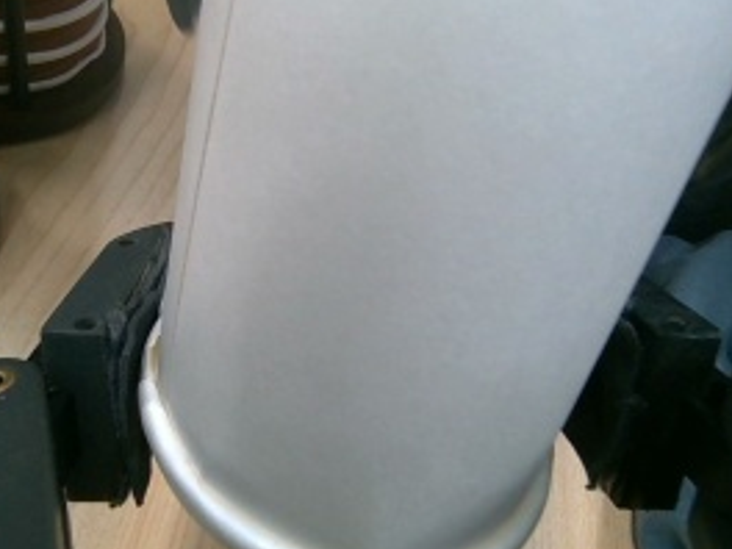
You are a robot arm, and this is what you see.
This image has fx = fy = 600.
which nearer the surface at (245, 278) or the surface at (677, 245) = The surface at (245, 278)
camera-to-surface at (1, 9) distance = 18cm
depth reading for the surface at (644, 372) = 8cm
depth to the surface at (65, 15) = 19cm
